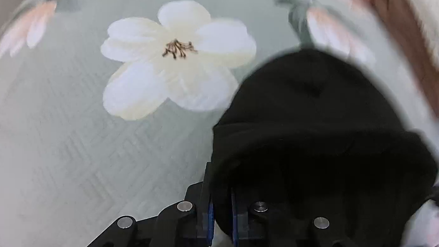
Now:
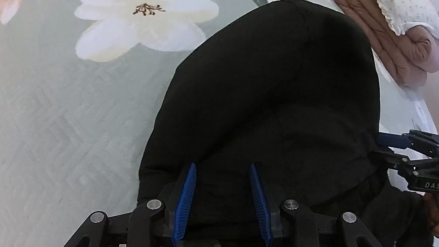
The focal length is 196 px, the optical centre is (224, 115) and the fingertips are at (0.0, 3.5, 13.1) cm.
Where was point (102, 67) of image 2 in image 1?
[130, 127]
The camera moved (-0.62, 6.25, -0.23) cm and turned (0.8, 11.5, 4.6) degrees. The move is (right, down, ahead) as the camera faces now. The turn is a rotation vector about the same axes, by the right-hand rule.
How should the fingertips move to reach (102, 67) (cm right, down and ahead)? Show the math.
In image 1: (130, 127)
Lens distortion: too large to triangulate
Estimated depth: about 14.4 cm
Right of the camera: about -10.7 cm
Down from the camera: about -4.2 cm
Offset = (right, down, depth) - fingertips = (-10.7, -4.2, 14.4) - (0.0, 3.5, 13.1) = (-10.7, -7.7, 1.3) cm
If I closed now, would that point be between the fingertips? no
